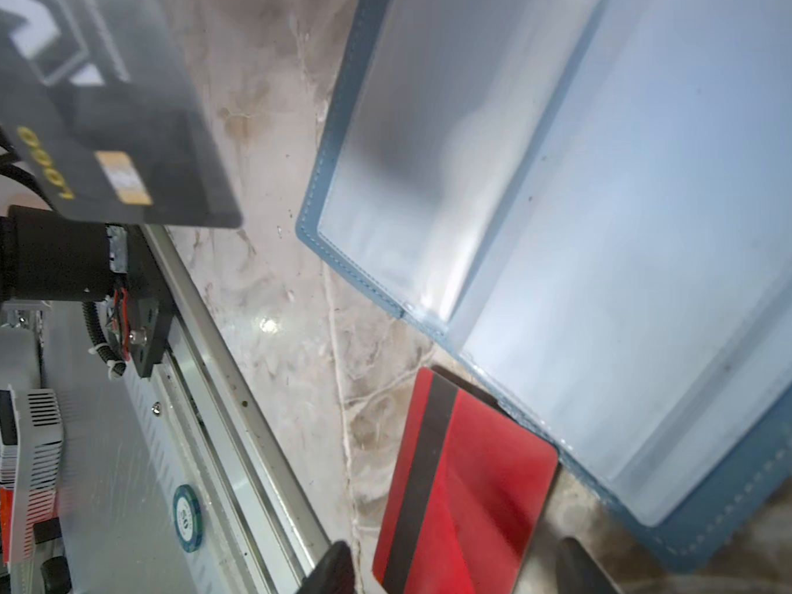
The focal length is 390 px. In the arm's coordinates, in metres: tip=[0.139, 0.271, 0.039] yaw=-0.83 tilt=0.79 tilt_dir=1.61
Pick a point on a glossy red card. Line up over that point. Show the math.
Glossy red card: pixel (466, 505)
Where the gripper would land: (510, 523)
Gap right in the image ≈ -0.016 m
Gap up in the image ≈ 0.001 m
Image right, in the arm's axes = (cos(yaw), sin(yaw)) = (cos(-0.83), sin(-0.83)) = (0.675, -0.738)
Image up, in the arm's axes = (-sin(yaw), cos(yaw)) = (0.738, 0.675)
Move = gap right × image right + gap up × image up = -0.016 × (0.675, -0.738) + 0.001 × (0.738, 0.675) = (-0.010, 0.012) m
Target = tip + move = (0.139, 0.271) + (-0.010, 0.012) = (0.129, 0.283) m
Length of the move = √((-0.010)² + 0.012²) = 0.016 m
Lined up to begin with (within 0.02 m)? 0.016 < 0.02, so yes
